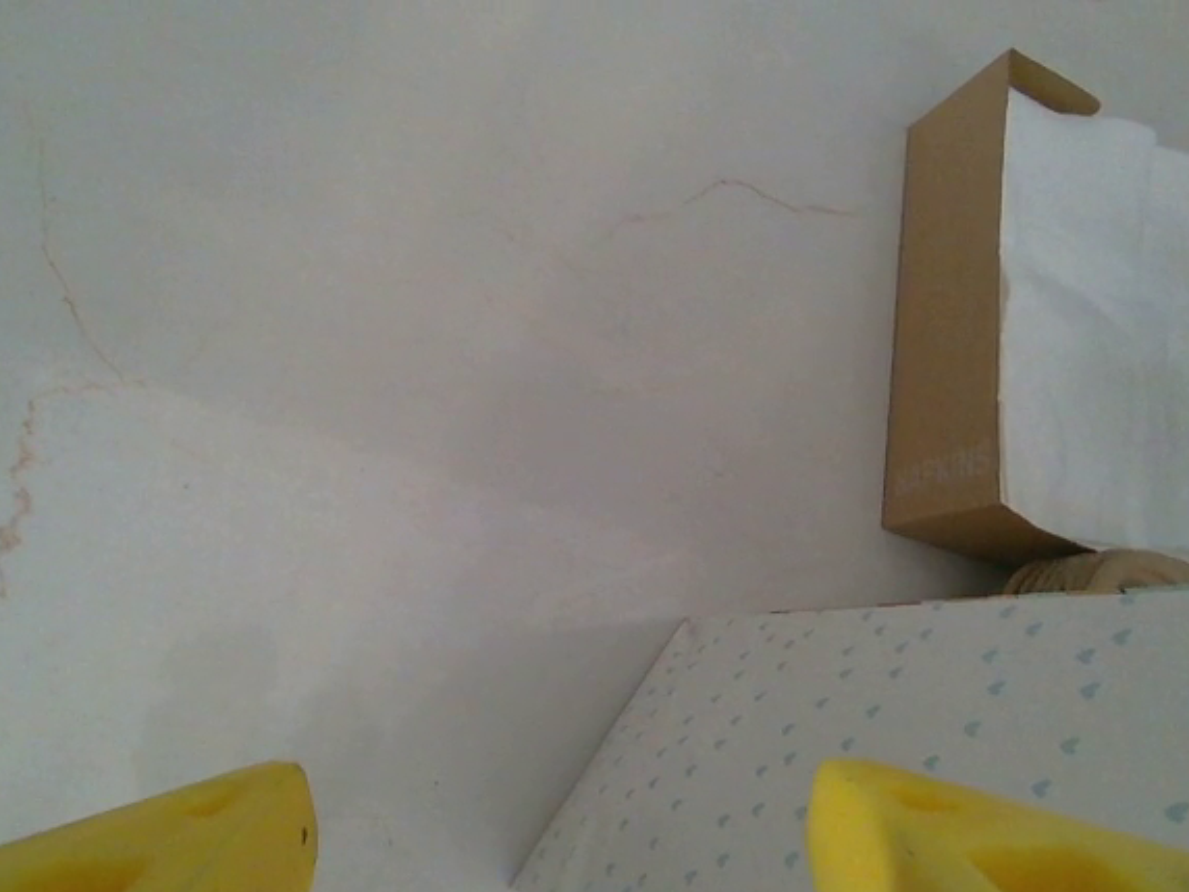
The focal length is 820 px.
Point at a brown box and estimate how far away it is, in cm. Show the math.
Position in the image: (942, 477)
Endpoints: (979, 556), (1003, 56)
Span in pixels = √((1003 − 979)² + (556 − 56)²) = 501 px
Actual span ≈ 21.2 cm
Distance = focal length × actual span / span in pixels = 820 × 21.2 / 501 = 34.7 cm
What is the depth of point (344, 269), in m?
0.280
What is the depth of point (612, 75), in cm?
33.6
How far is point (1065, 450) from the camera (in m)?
0.333
